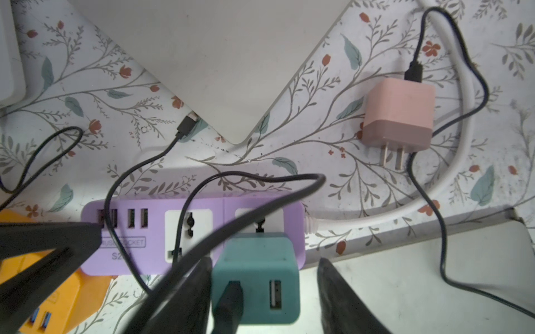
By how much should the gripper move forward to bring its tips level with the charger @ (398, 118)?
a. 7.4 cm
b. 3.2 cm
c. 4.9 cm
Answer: a
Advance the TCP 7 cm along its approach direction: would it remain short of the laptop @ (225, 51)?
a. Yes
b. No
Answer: a
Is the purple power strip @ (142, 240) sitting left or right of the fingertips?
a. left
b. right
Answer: a
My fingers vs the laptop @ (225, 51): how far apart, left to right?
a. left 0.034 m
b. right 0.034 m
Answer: a
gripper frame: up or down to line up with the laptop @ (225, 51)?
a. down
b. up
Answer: b
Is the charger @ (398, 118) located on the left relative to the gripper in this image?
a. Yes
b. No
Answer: b
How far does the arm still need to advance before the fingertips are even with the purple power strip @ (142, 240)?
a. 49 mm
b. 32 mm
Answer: b
